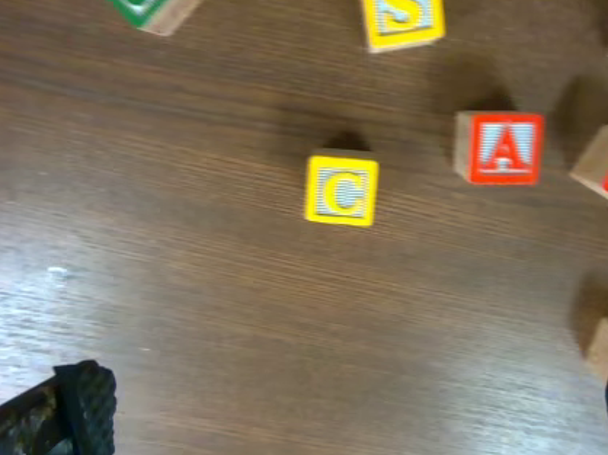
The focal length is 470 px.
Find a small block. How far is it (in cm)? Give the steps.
Position in the image: (341, 170)
Opposite edges: (338, 223), (344, 152)
Size in pixels = √((344 - 338)² + (223 - 152)²) = 71 px
Real size ≈ 3.2 cm
Depth = focal length × real size / size in pixels = 470 × 3.2 / 71 = 21.2 cm
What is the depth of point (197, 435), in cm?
28.1
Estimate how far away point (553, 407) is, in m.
0.271
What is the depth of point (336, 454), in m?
0.283
